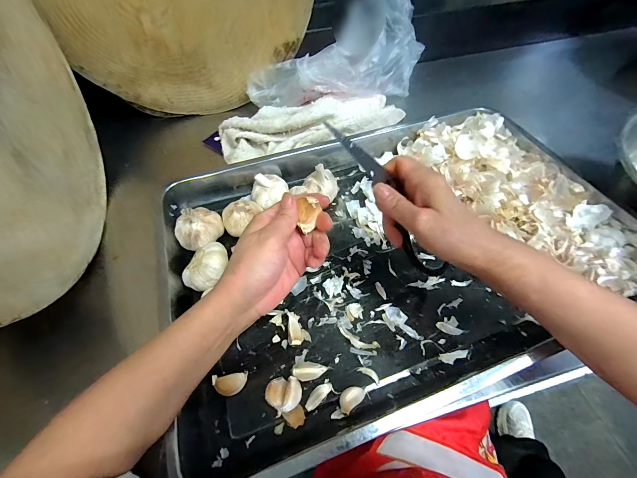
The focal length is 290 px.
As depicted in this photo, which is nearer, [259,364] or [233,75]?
[259,364]

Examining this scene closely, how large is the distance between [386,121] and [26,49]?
531 millimetres

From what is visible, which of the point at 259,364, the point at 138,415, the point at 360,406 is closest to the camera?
the point at 138,415

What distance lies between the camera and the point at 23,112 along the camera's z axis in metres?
0.343

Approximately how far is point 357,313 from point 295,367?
0.099 metres

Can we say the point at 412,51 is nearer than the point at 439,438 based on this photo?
No

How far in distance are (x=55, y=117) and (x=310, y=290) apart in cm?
42.0

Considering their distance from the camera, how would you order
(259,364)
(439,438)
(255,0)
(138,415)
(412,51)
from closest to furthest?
(138,415) < (259,364) < (439,438) < (255,0) < (412,51)

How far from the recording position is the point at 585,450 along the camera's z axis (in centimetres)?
83.9

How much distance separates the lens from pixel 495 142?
46.7 cm

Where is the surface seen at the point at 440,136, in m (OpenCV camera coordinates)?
(0.203, -0.172, 0.483)

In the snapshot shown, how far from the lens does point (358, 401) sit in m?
0.300

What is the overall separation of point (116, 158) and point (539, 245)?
2.180 feet

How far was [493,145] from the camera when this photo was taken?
0.465 m

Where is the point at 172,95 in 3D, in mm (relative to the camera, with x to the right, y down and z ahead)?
(-273, -270, 542)

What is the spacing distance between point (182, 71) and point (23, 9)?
7.82 inches

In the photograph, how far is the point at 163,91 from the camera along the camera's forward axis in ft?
1.744

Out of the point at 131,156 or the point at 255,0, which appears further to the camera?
the point at 131,156

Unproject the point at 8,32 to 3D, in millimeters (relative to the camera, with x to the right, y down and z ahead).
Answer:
(-369, -245, 343)

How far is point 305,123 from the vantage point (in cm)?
48.8

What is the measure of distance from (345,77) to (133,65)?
359mm

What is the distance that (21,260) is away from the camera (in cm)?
28.6

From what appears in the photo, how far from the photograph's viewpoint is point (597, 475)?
0.797 metres
